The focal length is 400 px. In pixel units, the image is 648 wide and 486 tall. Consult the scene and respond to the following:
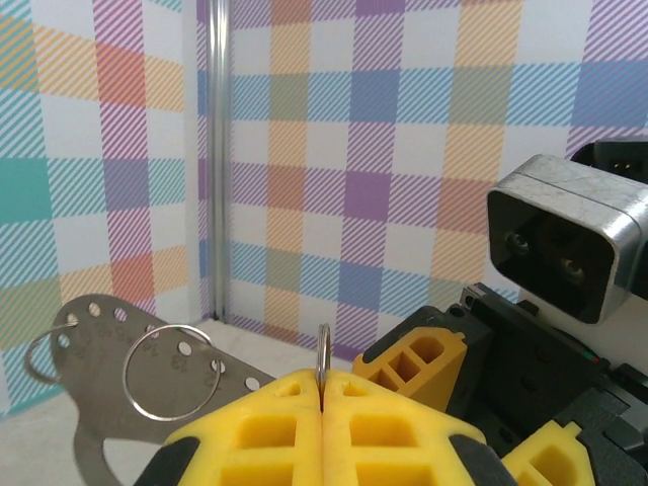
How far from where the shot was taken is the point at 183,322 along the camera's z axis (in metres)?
0.858

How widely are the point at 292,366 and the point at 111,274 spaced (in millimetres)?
351

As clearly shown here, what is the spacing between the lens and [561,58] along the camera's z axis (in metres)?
0.575

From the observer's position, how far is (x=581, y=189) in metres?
0.113

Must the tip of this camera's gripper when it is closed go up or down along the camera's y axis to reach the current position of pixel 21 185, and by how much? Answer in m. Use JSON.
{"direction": "up", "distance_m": 0.116}

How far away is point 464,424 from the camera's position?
67 mm

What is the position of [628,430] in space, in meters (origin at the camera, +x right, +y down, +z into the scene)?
(0.092, 0.055, 0.117)

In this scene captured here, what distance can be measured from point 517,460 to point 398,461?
8.0 centimetres

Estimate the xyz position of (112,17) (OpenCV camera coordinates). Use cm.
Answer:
(-32.5, -35.9, 62.3)

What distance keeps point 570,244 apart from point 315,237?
2.282ft

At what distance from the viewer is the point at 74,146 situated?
599 mm

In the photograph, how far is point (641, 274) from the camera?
0.358 ft

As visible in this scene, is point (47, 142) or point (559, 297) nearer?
point (559, 297)

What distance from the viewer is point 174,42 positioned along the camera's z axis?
0.736 metres

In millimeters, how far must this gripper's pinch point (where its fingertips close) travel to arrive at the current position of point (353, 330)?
727

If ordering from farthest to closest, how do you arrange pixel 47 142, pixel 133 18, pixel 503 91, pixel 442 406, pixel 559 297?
pixel 133 18 → pixel 503 91 → pixel 47 142 → pixel 442 406 → pixel 559 297

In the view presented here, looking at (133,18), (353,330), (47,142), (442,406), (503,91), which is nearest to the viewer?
(442,406)

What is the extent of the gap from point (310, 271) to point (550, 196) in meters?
0.719

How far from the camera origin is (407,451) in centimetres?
6.1

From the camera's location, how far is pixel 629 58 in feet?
1.781

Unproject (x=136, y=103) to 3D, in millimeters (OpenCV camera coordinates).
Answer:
(-315, -243, 682)

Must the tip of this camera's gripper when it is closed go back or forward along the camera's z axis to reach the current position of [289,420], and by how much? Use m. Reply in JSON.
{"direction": "back", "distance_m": 0.022}

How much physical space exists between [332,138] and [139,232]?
0.398 meters

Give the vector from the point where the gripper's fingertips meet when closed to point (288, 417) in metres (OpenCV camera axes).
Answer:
(-0.006, -0.004, -0.022)

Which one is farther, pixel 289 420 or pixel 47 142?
pixel 47 142

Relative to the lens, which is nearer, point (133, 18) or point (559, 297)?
point (559, 297)

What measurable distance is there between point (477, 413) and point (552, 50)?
1.990 ft
